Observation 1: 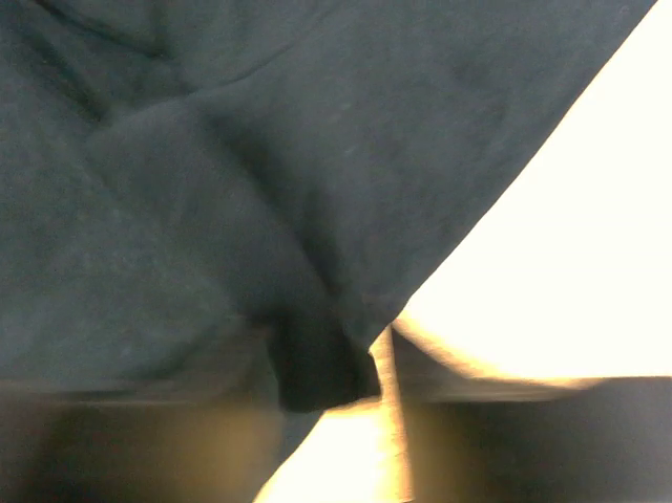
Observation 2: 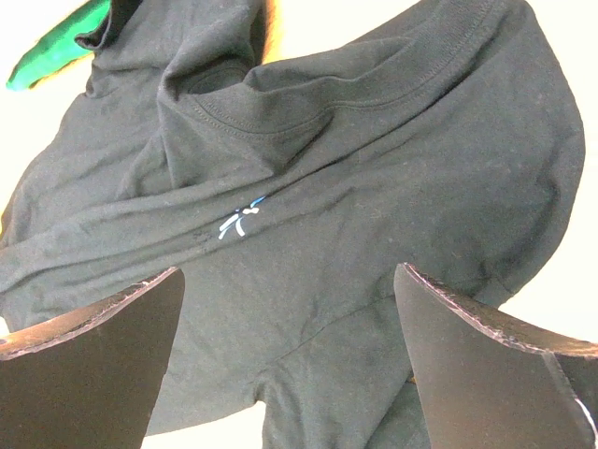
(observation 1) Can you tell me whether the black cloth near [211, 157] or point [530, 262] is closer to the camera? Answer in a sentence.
Of the black cloth near [211, 157] and point [530, 262], the one in front from the camera's view is the black cloth near [211, 157].
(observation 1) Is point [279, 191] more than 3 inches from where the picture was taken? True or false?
True.
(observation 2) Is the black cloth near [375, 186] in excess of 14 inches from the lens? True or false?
False.
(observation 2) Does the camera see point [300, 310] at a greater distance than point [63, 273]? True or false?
False.
